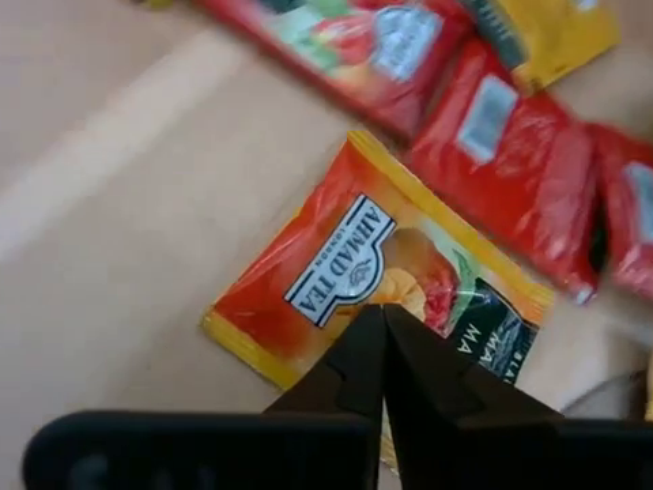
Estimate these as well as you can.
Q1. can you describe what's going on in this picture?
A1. an orange-red ahmad tea sachet with yellow edges and fruit pictures lies on a beige surface, with more red packets and a yellow one behind it. the dark gripper pokes in from the bottom and covers part of the sachet.

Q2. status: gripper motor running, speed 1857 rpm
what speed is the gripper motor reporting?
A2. 1857 rpm

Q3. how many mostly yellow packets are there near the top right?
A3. there's just one mostly yellow packet up there.

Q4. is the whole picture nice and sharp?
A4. no, it's a bit soft, and the packets toward the top and right look blurrier than the middle one.

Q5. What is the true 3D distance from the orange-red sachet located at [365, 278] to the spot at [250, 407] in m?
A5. 0.041

